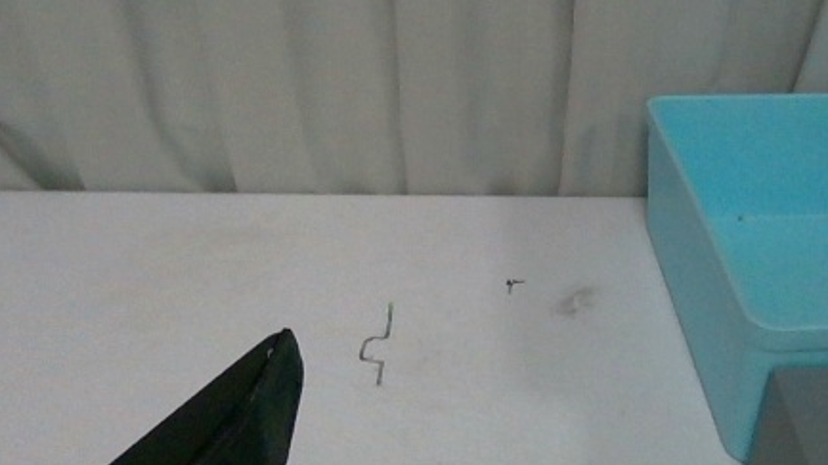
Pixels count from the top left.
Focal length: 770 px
[INFO] jaw alignment to the small scribble near (377, 347) (cm): 10.0 left and 25.3 down
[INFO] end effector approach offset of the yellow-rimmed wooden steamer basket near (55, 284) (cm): Yellow-rimmed wooden steamer basket not found.
